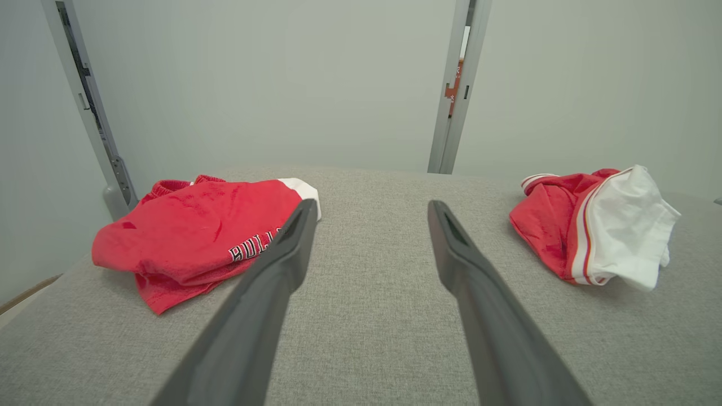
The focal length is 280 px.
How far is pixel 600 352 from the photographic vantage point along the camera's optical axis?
21.4 cm

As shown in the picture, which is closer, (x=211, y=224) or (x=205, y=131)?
(x=211, y=224)

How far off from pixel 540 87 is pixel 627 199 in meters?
0.567

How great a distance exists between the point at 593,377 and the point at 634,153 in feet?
2.939

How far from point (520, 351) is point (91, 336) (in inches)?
11.92

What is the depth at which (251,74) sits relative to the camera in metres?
0.713

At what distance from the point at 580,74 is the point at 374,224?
0.733m

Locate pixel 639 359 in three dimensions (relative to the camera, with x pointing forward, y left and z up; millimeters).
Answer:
(209, -229, -135)

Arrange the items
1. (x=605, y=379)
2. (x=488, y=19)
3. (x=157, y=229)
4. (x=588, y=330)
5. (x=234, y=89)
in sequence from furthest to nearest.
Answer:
(x=234, y=89)
(x=488, y=19)
(x=157, y=229)
(x=588, y=330)
(x=605, y=379)

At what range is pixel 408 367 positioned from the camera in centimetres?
20.2

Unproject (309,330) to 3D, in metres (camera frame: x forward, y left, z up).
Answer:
(0.222, 0.041, -0.111)

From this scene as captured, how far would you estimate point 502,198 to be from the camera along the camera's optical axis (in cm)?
42.3

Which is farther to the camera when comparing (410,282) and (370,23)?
(370,23)

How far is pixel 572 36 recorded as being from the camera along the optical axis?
25.31 inches

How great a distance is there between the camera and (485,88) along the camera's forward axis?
2.330 ft

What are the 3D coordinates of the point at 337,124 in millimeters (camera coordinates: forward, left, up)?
(769, 64, 196)

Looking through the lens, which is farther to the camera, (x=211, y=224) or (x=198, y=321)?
(x=211, y=224)

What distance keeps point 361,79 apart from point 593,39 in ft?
1.904

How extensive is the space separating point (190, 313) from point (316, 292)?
0.351 feet

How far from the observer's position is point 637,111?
0.718m

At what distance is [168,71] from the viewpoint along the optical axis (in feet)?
2.343

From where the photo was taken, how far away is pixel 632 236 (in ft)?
0.856

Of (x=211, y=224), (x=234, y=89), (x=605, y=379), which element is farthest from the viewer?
(x=234, y=89)
